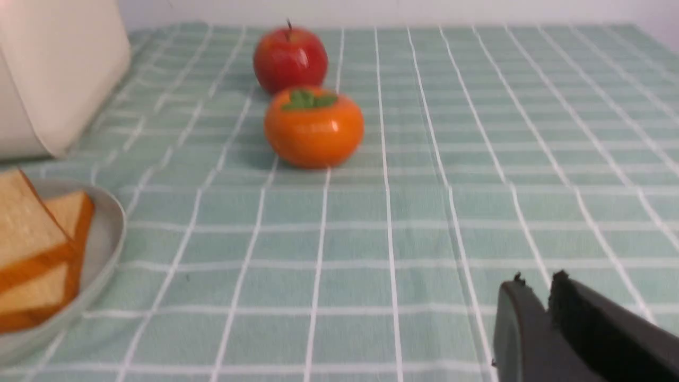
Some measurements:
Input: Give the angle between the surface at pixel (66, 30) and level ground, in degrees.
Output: 89 degrees
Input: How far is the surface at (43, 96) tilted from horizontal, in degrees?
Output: 84 degrees
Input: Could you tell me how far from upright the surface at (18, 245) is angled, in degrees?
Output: 89 degrees
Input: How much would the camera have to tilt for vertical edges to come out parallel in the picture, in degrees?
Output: 36 degrees
